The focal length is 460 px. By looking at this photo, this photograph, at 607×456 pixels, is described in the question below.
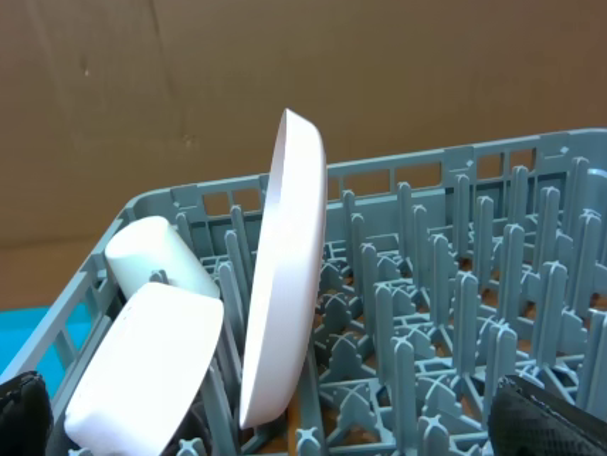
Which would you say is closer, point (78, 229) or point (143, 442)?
point (143, 442)

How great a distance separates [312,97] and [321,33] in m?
0.07

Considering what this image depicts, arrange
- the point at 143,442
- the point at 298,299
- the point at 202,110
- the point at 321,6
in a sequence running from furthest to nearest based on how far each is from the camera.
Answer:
the point at 202,110 → the point at 321,6 → the point at 143,442 → the point at 298,299

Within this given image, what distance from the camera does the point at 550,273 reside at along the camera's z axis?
0.29 meters

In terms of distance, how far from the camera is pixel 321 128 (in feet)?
1.89

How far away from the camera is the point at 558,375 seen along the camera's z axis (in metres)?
0.31

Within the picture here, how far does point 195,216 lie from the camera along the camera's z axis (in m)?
0.49

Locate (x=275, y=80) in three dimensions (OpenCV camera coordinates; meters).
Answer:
(-0.034, -0.177, 0.550)

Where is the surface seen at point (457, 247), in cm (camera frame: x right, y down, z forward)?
(15.0, 2.0, 46.4)

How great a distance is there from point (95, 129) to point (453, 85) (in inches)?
17.56

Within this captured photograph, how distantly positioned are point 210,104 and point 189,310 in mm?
363

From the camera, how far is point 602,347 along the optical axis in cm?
24.8

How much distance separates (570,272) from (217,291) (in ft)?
0.98

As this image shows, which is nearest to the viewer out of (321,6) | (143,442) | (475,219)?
(143,442)

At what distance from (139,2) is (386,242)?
384mm

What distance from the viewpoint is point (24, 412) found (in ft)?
0.27

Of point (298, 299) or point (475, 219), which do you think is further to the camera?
point (475, 219)

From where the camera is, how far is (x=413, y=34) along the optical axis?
0.53 m

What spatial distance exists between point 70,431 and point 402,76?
48.9 cm

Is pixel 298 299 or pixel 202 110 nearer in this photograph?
pixel 298 299

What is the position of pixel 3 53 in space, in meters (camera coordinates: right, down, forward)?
(-0.364, -0.212, 0.529)

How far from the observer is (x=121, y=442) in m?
0.22

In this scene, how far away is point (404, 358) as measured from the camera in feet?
0.79
